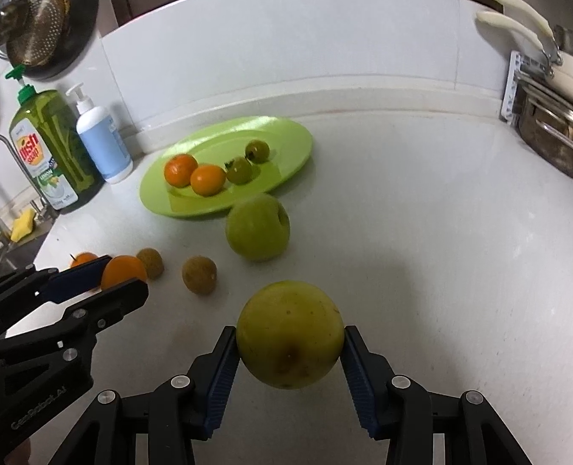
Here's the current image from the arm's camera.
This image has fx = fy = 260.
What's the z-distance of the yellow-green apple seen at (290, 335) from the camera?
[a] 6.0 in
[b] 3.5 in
b
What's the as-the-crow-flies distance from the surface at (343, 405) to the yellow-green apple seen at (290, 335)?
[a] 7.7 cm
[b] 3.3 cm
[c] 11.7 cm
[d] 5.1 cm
a
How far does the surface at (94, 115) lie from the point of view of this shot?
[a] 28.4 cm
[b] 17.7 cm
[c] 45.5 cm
a
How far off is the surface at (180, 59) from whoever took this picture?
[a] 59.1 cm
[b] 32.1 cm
b
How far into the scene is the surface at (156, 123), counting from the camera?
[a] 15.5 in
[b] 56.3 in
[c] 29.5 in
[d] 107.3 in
a
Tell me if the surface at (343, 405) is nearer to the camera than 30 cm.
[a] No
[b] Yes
b
